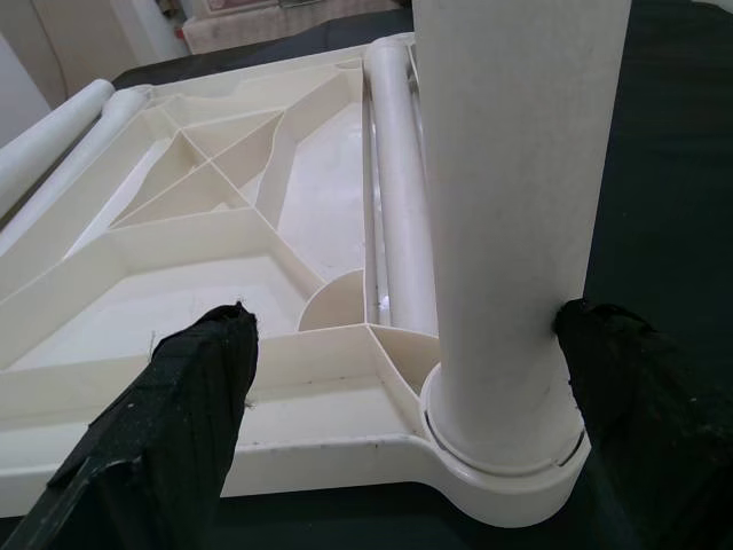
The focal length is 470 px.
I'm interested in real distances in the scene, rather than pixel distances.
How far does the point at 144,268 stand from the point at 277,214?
0.087m

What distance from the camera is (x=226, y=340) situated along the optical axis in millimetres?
85

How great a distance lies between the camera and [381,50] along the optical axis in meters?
0.448

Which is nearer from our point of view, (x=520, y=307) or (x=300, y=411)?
(x=520, y=307)

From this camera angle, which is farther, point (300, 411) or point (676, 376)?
point (300, 411)

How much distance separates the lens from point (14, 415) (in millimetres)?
202

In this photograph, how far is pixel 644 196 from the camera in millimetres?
257

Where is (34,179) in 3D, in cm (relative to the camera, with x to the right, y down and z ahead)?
(-27.2, -7.5, 37.7)

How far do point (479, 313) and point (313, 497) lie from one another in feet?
0.303

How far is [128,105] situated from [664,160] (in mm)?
472

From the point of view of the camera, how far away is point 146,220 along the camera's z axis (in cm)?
31.1

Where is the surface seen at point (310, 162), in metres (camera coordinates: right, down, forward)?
(-0.042, -0.083, 0.353)

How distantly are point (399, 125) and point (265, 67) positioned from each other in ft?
0.797

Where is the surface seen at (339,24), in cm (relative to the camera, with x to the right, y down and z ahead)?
(-4.1, -39.1, 72.9)

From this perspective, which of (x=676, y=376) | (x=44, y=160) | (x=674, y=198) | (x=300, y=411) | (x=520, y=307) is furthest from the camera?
(x=44, y=160)

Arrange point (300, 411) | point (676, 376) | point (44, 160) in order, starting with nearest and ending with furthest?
point (676, 376) → point (300, 411) → point (44, 160)

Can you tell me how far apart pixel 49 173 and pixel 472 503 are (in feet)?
1.410

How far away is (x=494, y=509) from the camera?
0.130 m

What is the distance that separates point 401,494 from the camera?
0.146m

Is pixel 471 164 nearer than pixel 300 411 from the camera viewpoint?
Yes

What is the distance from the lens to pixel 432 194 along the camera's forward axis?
9.4 cm

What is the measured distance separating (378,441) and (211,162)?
276mm

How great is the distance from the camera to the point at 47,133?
1.361ft
